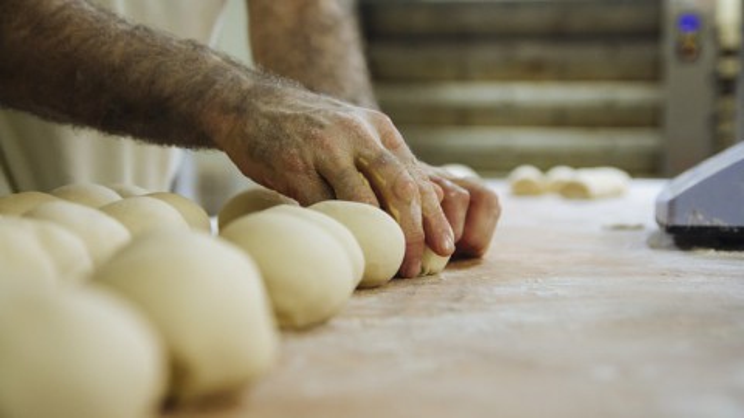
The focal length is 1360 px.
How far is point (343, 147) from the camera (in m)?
0.96
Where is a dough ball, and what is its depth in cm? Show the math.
Location: (199, 308)
Endpoints: (140, 237), (256, 378)
Size in the image = sqrt((256 - 140)**2 + (378 - 237)**2) = 183 px
True size ~ 9.0 cm
Distance from the camera = focal length * true size / size in the image = 1360 * 9.0 / 183 = 66.9 cm
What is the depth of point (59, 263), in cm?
74.3
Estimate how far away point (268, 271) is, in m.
0.77
